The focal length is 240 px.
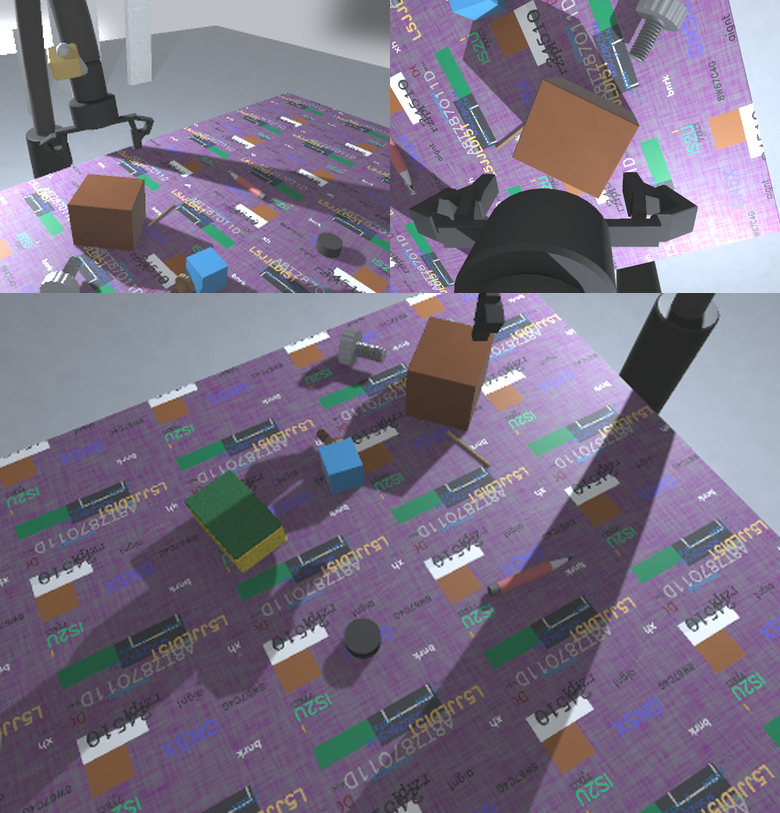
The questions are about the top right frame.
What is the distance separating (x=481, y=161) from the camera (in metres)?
0.334

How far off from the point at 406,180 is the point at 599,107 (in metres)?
0.319

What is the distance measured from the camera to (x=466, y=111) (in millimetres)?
314

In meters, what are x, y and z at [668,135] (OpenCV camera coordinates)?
(0.103, -0.014, 0.293)

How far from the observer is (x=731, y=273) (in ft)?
4.251

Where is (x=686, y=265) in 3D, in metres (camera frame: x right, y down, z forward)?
(0.565, 0.659, 1.313)

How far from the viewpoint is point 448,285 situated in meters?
0.415

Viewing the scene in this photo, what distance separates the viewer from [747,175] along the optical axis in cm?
29.7

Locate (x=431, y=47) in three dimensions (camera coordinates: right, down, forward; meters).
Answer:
(-0.193, -0.124, 0.294)

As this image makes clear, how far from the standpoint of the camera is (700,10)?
25.0cm

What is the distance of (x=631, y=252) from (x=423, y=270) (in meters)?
0.362

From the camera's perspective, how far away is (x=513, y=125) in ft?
1.025

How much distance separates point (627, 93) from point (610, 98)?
0.80 inches

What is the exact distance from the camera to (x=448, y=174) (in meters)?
0.347

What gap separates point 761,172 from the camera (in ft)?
0.964

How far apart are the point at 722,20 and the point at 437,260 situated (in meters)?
0.536

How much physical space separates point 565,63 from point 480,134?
0.152 meters
